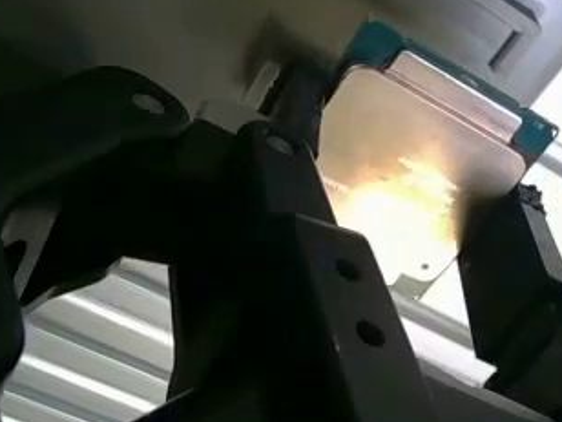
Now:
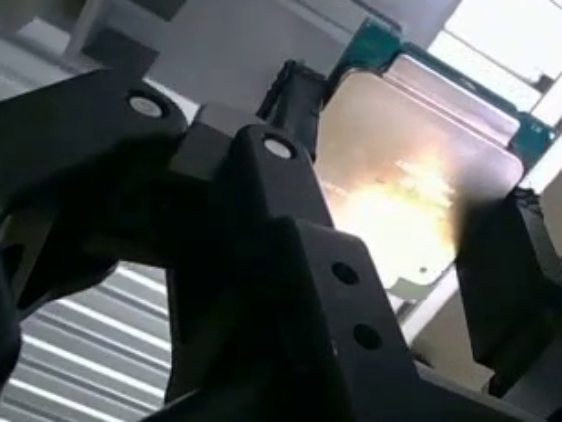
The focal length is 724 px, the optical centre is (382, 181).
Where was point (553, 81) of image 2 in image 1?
out of view
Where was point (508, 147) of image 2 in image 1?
moved
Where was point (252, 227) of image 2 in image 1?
on the gripper
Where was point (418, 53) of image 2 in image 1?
moved
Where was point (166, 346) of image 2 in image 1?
out of view
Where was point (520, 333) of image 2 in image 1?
on the gripper
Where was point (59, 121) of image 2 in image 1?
on the gripper
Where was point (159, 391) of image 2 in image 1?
out of view
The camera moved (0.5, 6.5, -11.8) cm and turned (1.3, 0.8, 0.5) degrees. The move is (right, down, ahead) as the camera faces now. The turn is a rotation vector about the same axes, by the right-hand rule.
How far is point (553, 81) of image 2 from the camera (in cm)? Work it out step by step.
In image 1: out of view, so can't triangulate
Estimated depth ≈ 36.7 cm
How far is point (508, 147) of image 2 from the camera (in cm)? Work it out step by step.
In image 1: it moved, so can't triangulate
Estimated depth ≈ 14.0 cm
